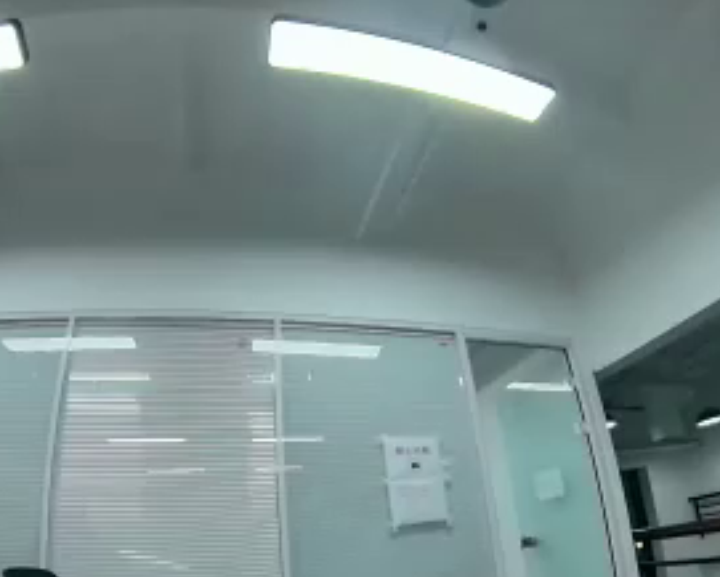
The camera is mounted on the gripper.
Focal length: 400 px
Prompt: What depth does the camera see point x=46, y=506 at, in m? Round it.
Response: 1.3

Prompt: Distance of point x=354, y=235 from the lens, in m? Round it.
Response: 2.6

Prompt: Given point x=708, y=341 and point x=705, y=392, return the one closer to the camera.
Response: point x=708, y=341

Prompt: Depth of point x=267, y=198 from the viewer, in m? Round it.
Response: 2.6

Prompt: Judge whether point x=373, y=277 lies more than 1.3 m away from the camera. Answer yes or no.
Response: yes

